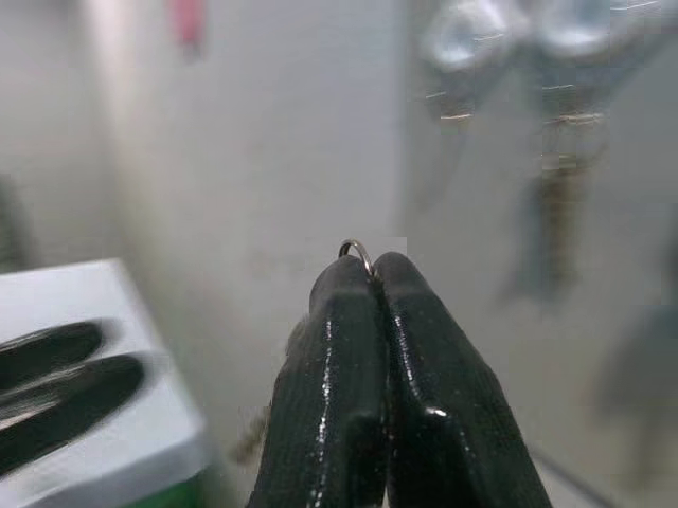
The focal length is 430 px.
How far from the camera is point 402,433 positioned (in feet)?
0.198

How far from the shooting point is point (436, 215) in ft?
0.810

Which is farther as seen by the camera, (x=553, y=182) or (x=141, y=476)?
(x=141, y=476)

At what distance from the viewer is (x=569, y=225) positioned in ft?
0.579

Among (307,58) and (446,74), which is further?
(307,58)

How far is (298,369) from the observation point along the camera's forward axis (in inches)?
2.47

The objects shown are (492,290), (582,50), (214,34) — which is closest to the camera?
(582,50)

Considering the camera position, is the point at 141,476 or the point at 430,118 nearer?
the point at 430,118

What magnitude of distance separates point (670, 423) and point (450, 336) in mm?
148

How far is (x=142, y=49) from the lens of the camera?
2.903 ft

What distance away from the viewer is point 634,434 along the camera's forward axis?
0.554 feet

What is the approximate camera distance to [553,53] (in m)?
0.172

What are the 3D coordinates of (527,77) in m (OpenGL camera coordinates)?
(0.082, 0.074, -0.184)

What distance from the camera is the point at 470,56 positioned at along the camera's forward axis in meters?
0.203

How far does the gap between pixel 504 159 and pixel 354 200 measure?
14.4 centimetres

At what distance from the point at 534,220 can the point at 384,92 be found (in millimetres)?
137

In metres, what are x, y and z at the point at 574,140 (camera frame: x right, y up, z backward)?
(0.094, 0.043, -0.168)

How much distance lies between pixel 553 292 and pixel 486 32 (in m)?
0.120

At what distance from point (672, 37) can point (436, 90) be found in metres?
0.109

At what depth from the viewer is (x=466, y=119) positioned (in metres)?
0.216

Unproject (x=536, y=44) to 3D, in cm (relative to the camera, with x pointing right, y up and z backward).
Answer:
(8.3, 8.5, -17.7)

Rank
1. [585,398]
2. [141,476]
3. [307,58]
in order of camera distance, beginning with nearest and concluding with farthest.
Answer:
[585,398] → [307,58] → [141,476]

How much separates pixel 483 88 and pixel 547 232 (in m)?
0.075
